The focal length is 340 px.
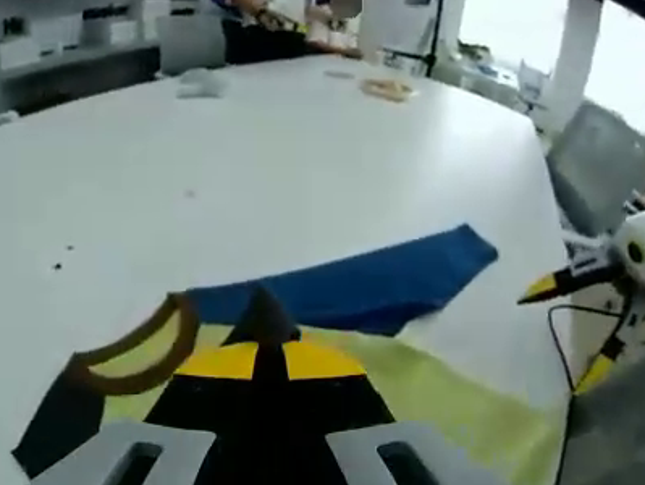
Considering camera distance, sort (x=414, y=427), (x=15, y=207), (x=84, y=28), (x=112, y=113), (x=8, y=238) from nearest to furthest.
(x=414, y=427), (x=8, y=238), (x=15, y=207), (x=112, y=113), (x=84, y=28)

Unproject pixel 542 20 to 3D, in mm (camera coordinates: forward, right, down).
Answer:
(3699, 3628, -3148)

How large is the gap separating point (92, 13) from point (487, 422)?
2.92 meters

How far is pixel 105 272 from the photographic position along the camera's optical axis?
1.082 feet

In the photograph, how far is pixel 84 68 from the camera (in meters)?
1.79

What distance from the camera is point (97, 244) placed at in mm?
356

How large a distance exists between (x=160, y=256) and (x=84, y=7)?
2534mm

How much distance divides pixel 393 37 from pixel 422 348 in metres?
5.30

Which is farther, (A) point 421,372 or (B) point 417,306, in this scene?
(B) point 417,306

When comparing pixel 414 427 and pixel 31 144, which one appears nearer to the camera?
pixel 414 427

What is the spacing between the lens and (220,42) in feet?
6.08

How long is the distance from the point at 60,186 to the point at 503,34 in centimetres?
578.0

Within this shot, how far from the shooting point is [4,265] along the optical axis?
0.28m

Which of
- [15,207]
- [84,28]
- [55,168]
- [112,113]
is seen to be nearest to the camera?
[15,207]

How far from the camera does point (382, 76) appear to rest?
4.791 ft

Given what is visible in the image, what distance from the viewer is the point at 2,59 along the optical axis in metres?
0.97

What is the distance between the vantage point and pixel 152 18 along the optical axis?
170.2 cm

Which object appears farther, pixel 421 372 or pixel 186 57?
pixel 186 57

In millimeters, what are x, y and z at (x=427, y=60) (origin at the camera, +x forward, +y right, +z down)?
(1876, 701, -1098)

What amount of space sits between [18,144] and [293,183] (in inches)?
22.93

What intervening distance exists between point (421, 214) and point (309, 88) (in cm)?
70.5

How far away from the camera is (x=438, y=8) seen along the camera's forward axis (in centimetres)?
171.2

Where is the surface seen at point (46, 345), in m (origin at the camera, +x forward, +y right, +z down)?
(0.239, -0.253, 0.112)
